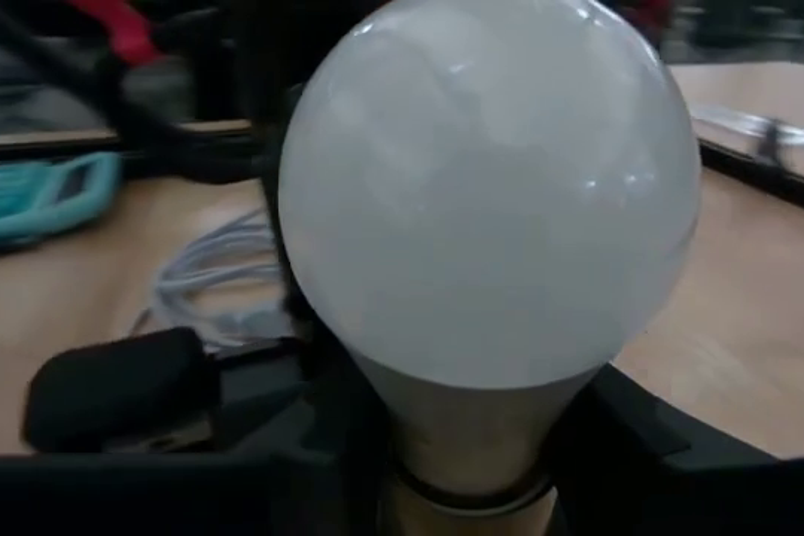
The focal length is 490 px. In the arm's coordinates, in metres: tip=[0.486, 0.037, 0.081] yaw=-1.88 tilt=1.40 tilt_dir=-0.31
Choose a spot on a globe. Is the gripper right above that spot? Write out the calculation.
Globe: pixel (492, 209)
Where the gripper would land: below the picture
Gap right in the picture ≈ -0.001 m
Gap up in the picture ≈ -0.034 m (measured parallel to the ground, though from here the point appears above the landing spot)
Picture right, in the arm's axes = (cos(yaw), sin(yaw)) = (cos(-1.88), sin(-1.88)) = (-0.304, -0.953)
Picture up, in the arm's axes = (-sin(yaw), cos(yaw)) = (0.953, -0.304)
Move = gap right * picture right + gap up * picture up = -0.001 * (-0.304, -0.953) + (-0.034) * (0.953, -0.304) = (-0.032, 0.011) m
New position = tip + move = (0.486, 0.037) + (-0.032, 0.011) = (0.454, 0.048) m
Length of the move = sqrt((-0.032)^2 + 0.011^2) = 0.034 m
Lined up (within 0.02 m)? 0.034 >= 0.02, so no
